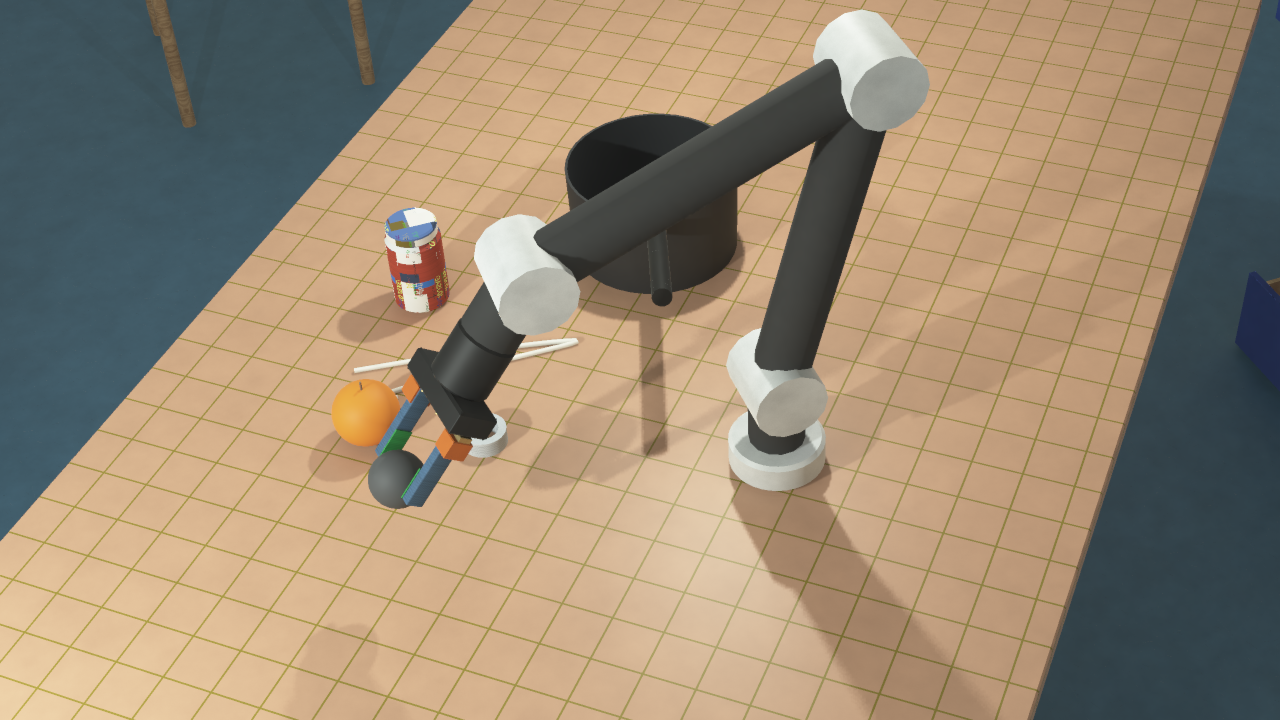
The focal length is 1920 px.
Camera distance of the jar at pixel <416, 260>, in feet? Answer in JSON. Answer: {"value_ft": 7.0}
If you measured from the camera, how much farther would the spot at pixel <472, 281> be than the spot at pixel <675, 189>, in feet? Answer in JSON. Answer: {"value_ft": 1.8}
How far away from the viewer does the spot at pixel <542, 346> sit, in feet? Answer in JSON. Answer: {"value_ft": 7.1}
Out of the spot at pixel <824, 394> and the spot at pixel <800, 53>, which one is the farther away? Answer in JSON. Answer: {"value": "spot at pixel <800, 53>"}
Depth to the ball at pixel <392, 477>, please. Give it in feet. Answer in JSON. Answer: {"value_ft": 5.9}
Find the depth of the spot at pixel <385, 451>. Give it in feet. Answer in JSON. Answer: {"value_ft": 6.1}
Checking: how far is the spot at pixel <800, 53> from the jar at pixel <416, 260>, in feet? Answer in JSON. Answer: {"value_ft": 2.3}
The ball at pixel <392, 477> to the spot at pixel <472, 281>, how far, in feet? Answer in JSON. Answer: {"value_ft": 1.6}
